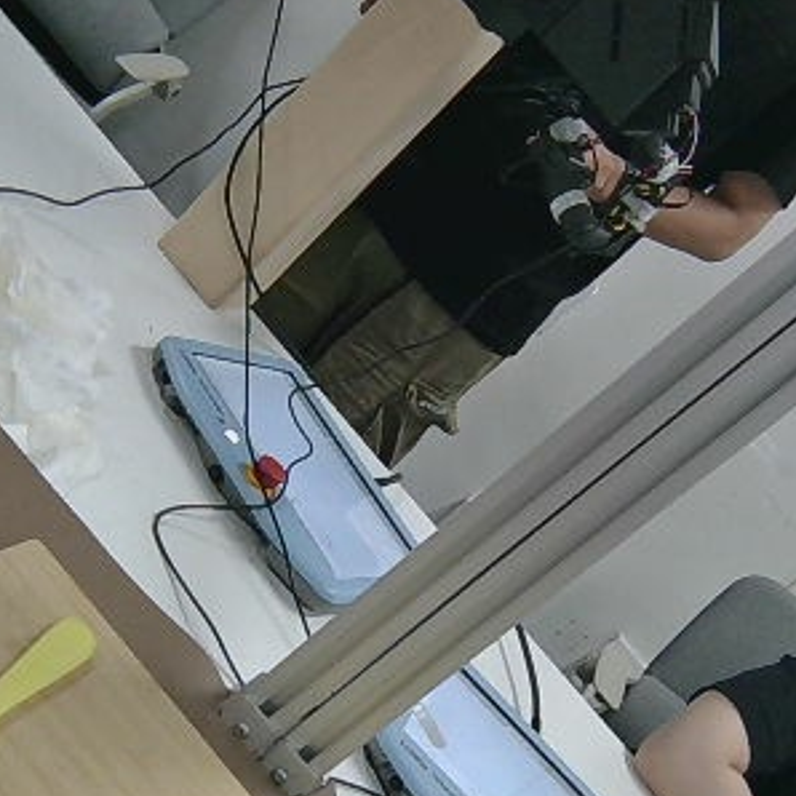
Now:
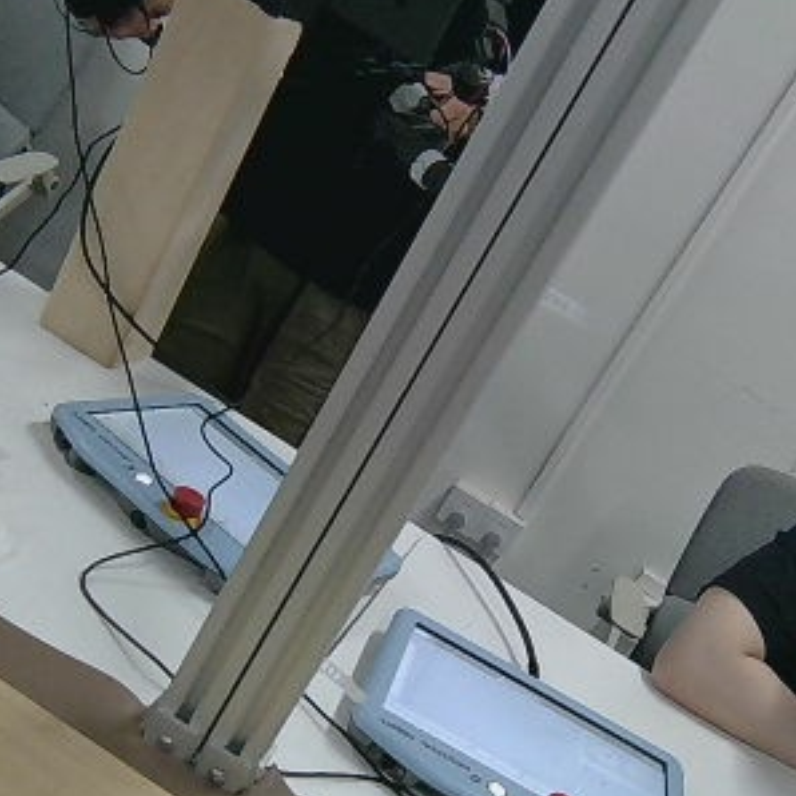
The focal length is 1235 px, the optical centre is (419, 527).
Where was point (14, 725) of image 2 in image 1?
[117, 677]
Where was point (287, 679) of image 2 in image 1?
[380, 707]
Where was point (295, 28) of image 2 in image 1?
[496, 43]
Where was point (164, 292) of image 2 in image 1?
[286, 253]
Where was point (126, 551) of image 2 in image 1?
[201, 504]
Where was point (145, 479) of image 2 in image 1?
[234, 437]
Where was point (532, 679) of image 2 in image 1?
[536, 737]
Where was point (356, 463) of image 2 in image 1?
[523, 532]
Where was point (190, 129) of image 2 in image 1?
[369, 109]
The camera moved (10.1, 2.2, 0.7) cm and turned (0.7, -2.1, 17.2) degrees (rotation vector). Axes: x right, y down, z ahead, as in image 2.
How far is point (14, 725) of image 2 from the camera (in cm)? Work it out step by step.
In image 1: (117, 677)
Lens distortion: small
Corrected for the turn = (117, 677) rotated by (-0.7, 2.1, -17.2) degrees = (223, 766)
Shift in x = 223 - 14 = 209 px
Pixels from centre = 223 - 419 = -196 px
Depth = (focal length · move right - pixels from centre · move ahead) / shift = (1235 · 10.1 - (-196) · 0.7) / 209 = (12473.5 - (-137.2)) / 209 = 12610.7 / 209 = 60.3 cm
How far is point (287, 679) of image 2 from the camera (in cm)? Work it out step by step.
In image 1: (380, 707)
Lens distortion: small
Corrected for the turn = (380, 707) rotated by (-0.7, 2.1, -17.2) degrees = (482, 719)
Shift in x = 482 - 287 = 195 px
Pixels from centre = 482 - 419 = 63 px
Depth = (focal length · move right - pixels from centre · move ahead) / shift = (1235 · 10.1 - 63 · 0.7) / 195 = (12473.5 - 44.1) / 195 = 12429.4 / 195 = 63.7 cm
